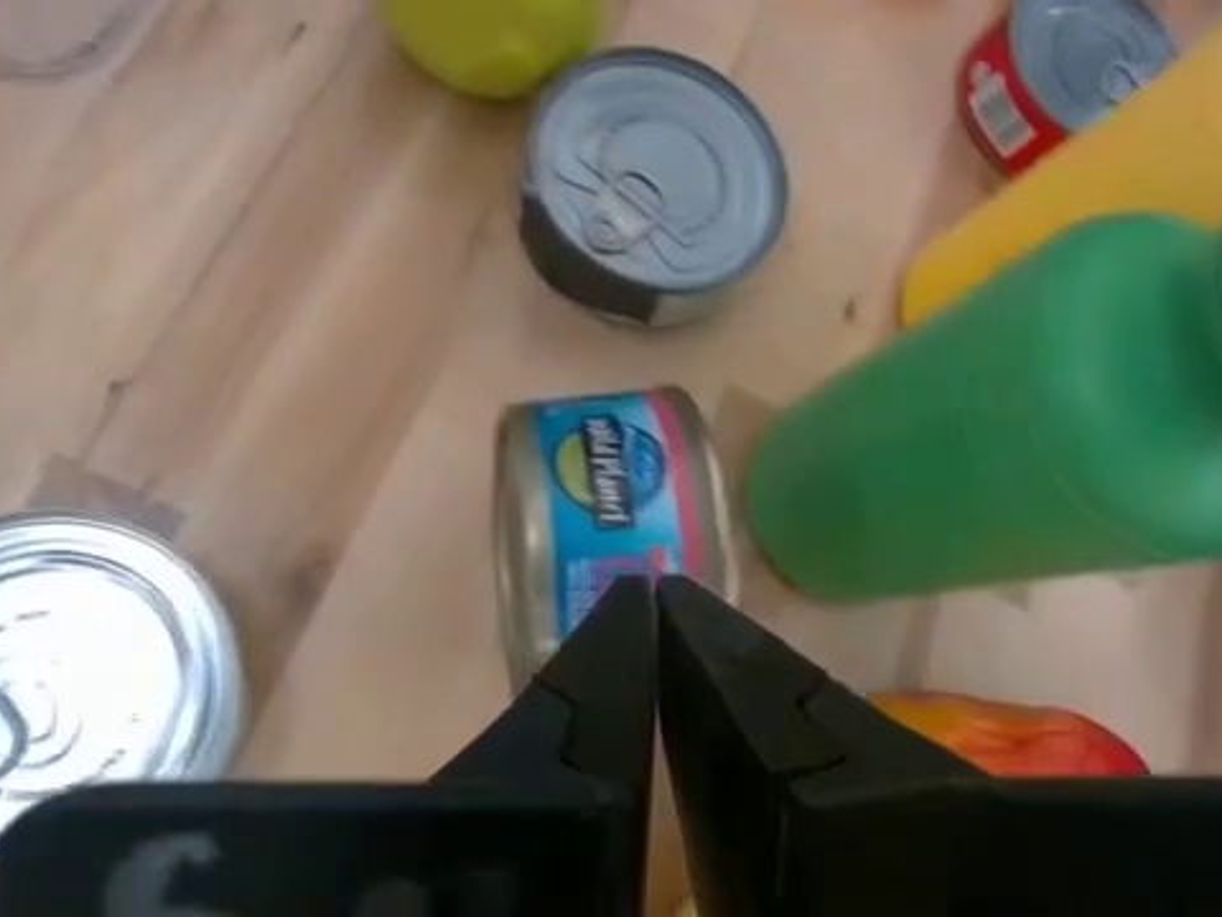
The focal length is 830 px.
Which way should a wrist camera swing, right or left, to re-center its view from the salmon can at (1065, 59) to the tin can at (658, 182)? Left
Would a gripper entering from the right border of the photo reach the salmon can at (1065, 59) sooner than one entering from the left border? Yes
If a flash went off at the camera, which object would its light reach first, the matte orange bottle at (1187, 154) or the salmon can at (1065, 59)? The matte orange bottle
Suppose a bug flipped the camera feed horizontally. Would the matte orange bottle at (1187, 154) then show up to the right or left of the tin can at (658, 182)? Left
